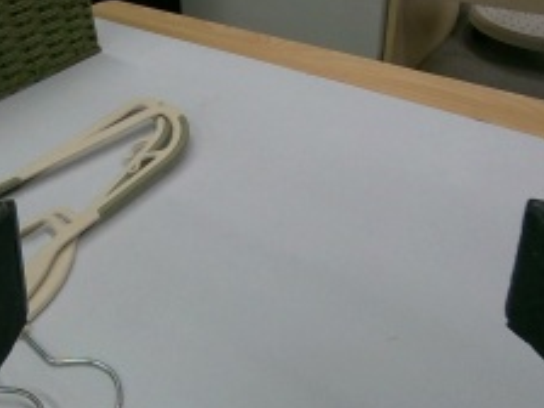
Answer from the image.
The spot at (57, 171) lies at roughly 38.6 cm from the camera.
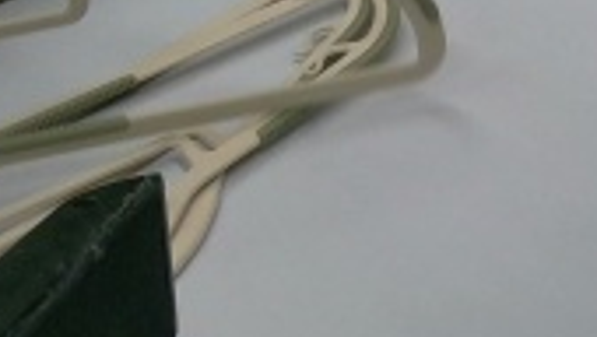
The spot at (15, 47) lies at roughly 42.0 cm from the camera.
